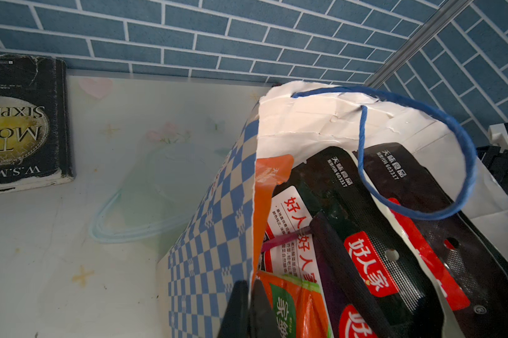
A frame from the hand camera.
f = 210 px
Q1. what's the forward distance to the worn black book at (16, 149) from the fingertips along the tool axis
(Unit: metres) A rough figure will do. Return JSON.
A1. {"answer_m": 0.20}

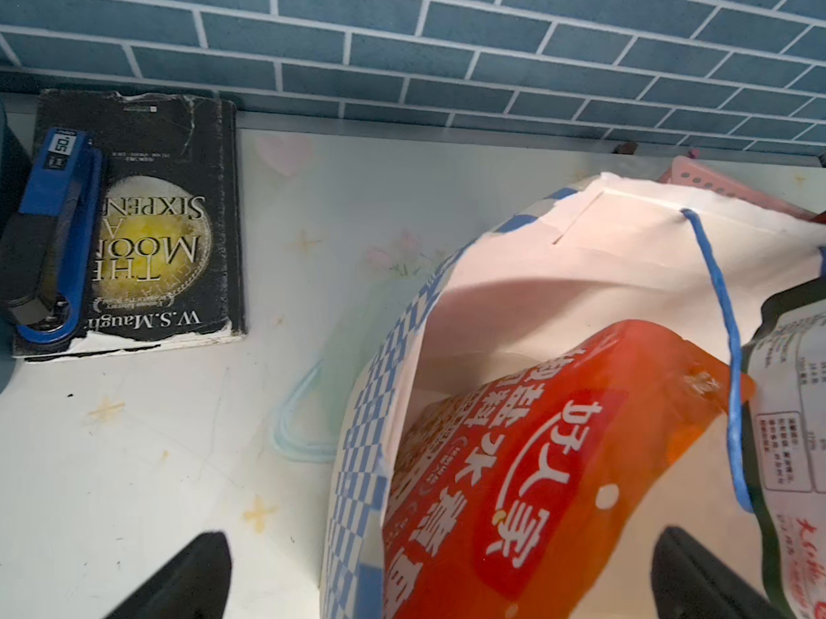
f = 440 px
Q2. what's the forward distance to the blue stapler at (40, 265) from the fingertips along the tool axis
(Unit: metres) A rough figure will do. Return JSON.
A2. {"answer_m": 0.20}

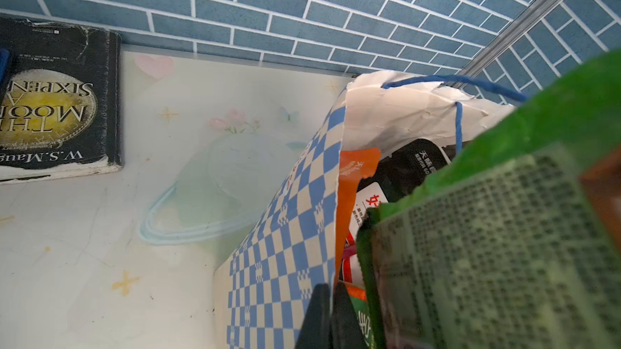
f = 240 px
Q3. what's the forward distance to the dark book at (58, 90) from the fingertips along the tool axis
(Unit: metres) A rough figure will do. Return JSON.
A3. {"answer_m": 0.24}

